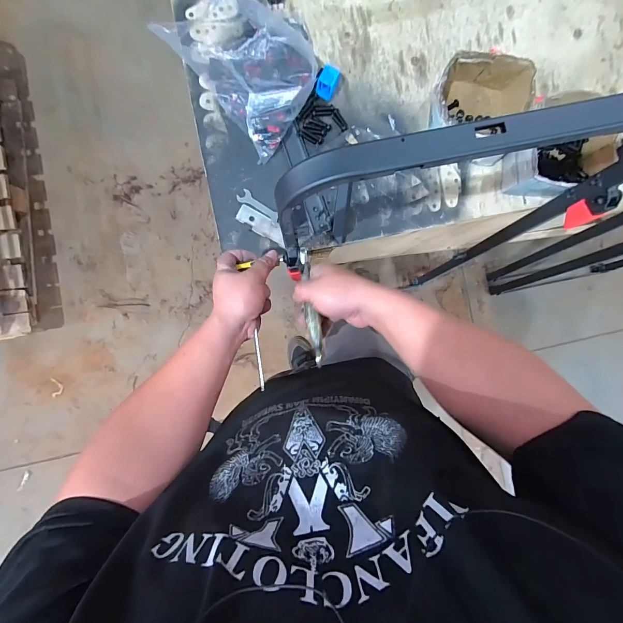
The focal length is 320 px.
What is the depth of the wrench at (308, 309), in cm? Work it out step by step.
Edge pixels: (300, 249), (321, 359)
True size parallel to the image plane: about 15.7 cm
Apparent size = sqrt((321 - 300)^2 + (359 - 249)^2) = 112 px
Distance from the camera = focal length * true size / apparent size = 320 * 15.7 / 112 = 44.9 cm
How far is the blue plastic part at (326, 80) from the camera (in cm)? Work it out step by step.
Edge pixels: (334, 66), (321, 98)
True size parallel to the image plane: about 6.3 cm
Apparent size = sqrt((334 - 321)^2 + (98 - 66)^2) = 35 px
Distance from the camera = focal length * true size / apparent size = 320 * 6.3 / 35 = 57.6 cm
